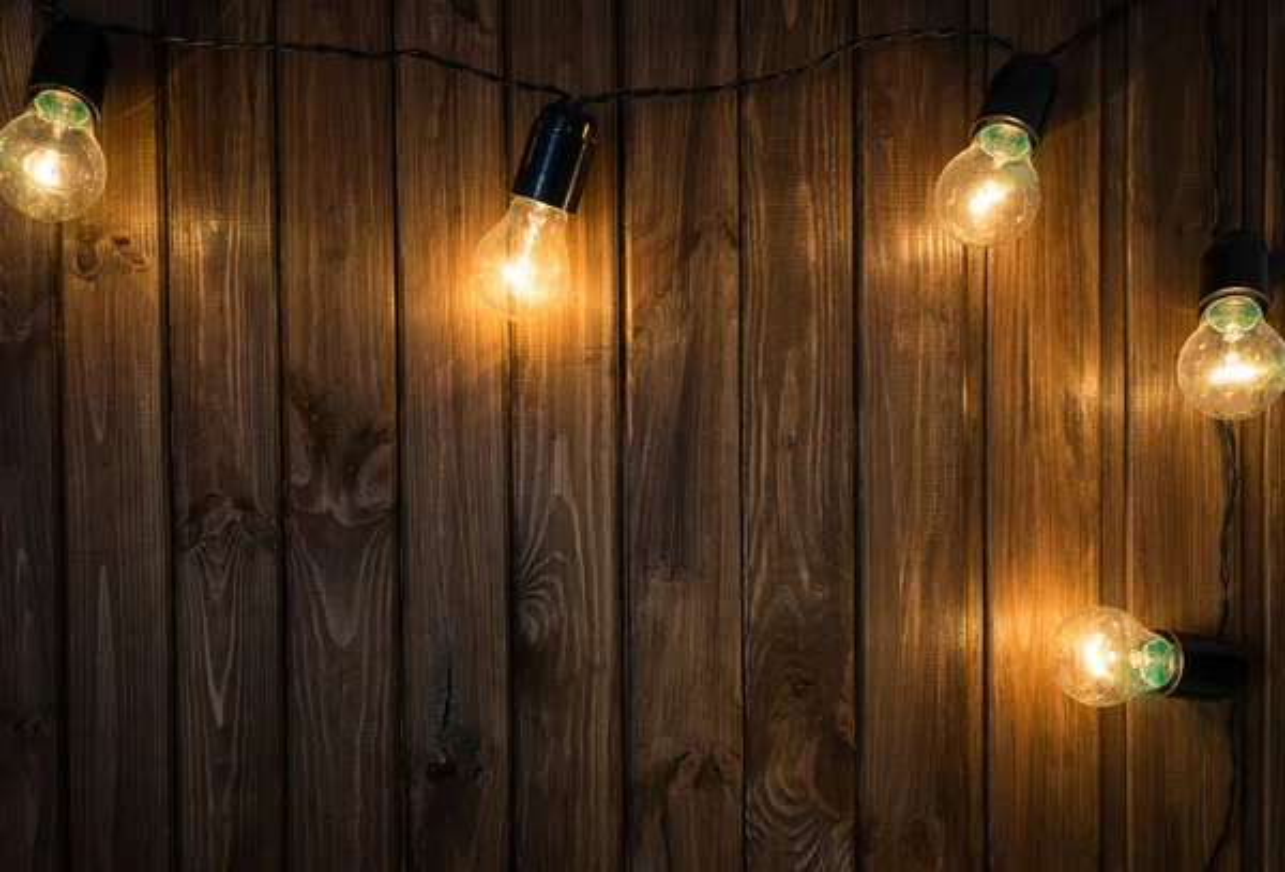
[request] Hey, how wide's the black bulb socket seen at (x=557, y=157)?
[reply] About 3.6 centimeters
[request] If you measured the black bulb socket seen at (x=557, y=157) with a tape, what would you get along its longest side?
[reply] About 5.9 centimeters
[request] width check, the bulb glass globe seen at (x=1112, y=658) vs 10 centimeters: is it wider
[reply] No
